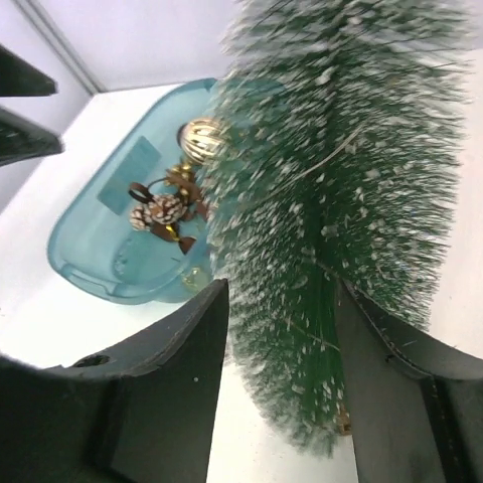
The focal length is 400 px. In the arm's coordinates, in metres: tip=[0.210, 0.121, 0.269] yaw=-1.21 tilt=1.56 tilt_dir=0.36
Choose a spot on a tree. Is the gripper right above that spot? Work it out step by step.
Tree: at (334, 200)
Going straight down, the gripper lands at: (380, 435)
Offset right in the image ~ 0.026 m, after correcting for the viewing angle (in raw pixels, the point is left of the landing spot)
Offset up in the image ~ 0.027 m
Image right, in the arm's axes = (cos(yaw), sin(yaw)) = (cos(-1.21), sin(-1.21)) = (0.353, -0.936)
Image up, in the arm's axes = (-sin(yaw), cos(yaw)) = (0.936, 0.353)
Move = offset right * image right + offset up * image up = 0.026 * (0.353, -0.936) + 0.027 * (0.936, 0.353) = (0.034, -0.015) m
New position = tip + move = (0.210, 0.121) + (0.034, -0.015) = (0.244, 0.106) m
Distance to move = sqrt(0.034**2 + (-0.015)**2) = 0.037 m
Lined up (within 0.02 m)? 0.037 >= 0.02, so no
